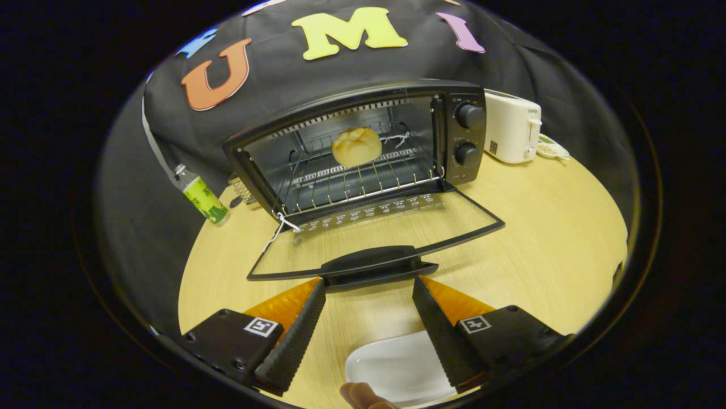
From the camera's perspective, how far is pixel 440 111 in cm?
17.4

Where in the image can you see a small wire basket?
(243,190)

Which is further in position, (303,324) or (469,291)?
(469,291)

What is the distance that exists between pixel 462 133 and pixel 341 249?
237 millimetres

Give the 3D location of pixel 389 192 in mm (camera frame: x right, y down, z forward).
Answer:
(33, -32, 267)

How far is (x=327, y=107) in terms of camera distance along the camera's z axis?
153 mm

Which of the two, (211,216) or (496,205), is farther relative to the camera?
(211,216)

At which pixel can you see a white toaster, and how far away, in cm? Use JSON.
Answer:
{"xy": [510, 128], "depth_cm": 22.6}

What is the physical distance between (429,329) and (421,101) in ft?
0.901

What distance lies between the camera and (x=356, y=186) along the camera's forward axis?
279 millimetres

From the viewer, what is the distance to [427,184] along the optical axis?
0.261 m

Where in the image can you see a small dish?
(553, 148)

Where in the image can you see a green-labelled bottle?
(201, 196)

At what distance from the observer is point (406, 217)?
10.35 inches

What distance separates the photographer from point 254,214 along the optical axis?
358mm

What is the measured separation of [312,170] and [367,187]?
0.411ft

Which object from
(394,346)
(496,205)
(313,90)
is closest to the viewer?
(394,346)

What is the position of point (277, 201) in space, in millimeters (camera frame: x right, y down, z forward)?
(-130, -16, 247)

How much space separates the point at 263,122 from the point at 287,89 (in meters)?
0.412

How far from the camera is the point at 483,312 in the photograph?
0.075 meters

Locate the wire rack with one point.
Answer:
[363, 181]

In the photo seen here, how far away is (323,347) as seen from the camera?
14.7cm

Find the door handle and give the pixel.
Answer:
(374,262)
